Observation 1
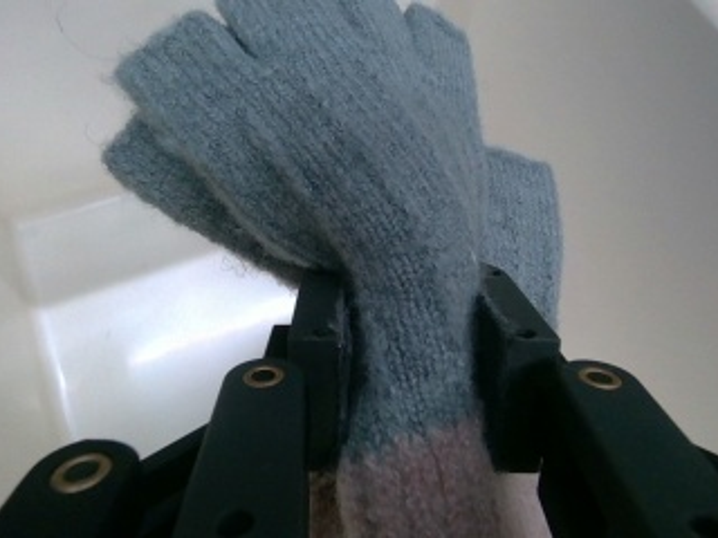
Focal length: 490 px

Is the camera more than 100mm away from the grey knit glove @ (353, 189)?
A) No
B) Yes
A
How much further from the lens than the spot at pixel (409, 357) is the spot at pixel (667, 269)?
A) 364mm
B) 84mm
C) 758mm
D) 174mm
D
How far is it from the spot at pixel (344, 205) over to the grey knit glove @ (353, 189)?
3mm
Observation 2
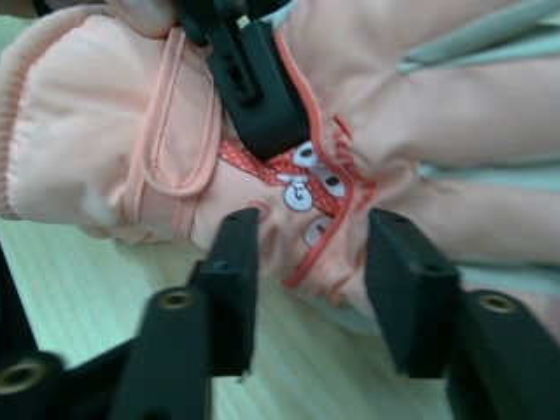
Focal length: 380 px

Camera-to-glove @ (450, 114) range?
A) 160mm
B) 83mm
B
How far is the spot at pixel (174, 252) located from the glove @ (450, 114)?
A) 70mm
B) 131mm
B
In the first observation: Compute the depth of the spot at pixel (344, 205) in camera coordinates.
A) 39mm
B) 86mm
B
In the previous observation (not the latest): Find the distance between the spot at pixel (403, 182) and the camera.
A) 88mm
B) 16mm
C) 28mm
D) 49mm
A
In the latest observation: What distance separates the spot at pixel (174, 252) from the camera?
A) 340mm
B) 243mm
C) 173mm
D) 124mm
C
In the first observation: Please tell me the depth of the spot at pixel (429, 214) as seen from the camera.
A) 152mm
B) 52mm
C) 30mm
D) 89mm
D
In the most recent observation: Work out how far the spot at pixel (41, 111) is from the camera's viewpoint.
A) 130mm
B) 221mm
A
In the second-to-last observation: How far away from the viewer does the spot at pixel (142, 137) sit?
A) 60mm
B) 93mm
B
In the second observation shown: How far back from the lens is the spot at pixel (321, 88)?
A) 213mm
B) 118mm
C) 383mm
B
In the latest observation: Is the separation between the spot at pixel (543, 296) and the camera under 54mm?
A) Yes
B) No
B
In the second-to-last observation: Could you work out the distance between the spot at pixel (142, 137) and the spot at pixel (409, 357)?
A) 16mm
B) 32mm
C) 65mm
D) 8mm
C
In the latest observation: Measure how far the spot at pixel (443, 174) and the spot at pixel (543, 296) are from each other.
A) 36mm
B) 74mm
A
